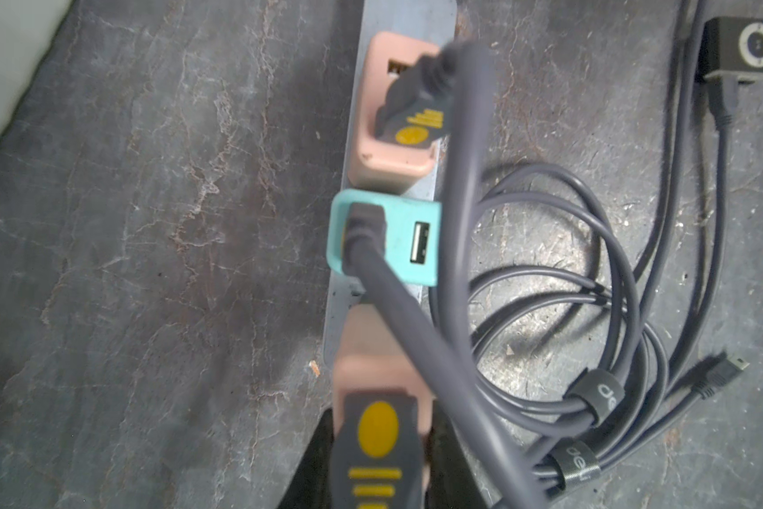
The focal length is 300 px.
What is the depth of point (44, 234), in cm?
15.8
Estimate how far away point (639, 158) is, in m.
0.174
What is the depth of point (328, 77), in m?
0.163
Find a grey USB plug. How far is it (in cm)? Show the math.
Location: (376, 461)
Opposite edges: (329, 461), (424, 461)
Apparent size = 424 - 329 = 95 px
Actual size ≈ 2.0 cm
Depth = focal length · actual size / apparent size = 300 · 2.0 / 95 = 6.3 cm
